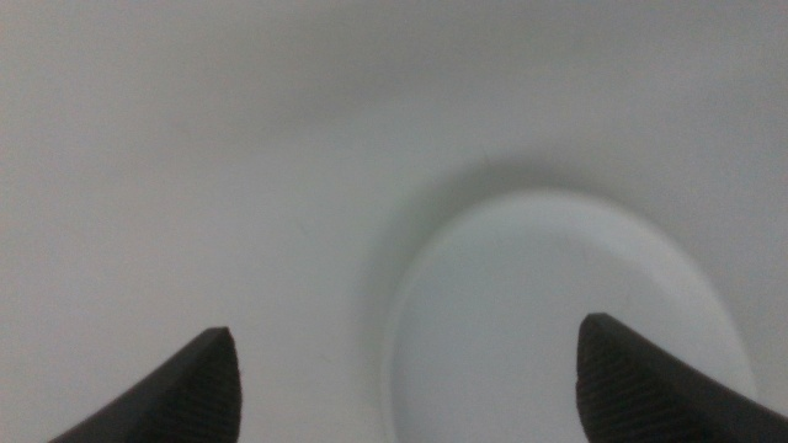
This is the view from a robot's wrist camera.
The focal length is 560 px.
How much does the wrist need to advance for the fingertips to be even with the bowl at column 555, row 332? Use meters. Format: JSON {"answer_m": 0.153}
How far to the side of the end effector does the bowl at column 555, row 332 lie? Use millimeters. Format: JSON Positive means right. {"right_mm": 82}
